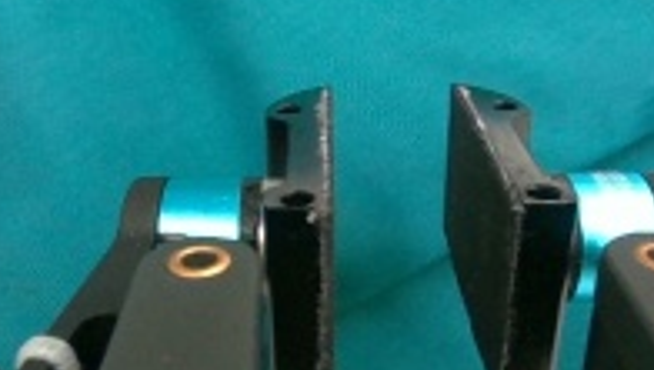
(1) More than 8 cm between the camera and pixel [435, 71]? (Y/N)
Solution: Y
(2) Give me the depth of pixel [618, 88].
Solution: In camera coordinates, pixel [618, 88] has a depth of 15.6 cm.
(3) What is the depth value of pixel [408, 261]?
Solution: The picture puts pixel [408, 261] at a depth of 13.7 cm.
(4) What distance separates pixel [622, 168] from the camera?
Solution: Along the camera's viewing axis, pixel [622, 168] is 14.9 cm out.
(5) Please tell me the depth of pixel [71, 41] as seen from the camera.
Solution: Pixel [71, 41] sits 17.0 cm from the camera.
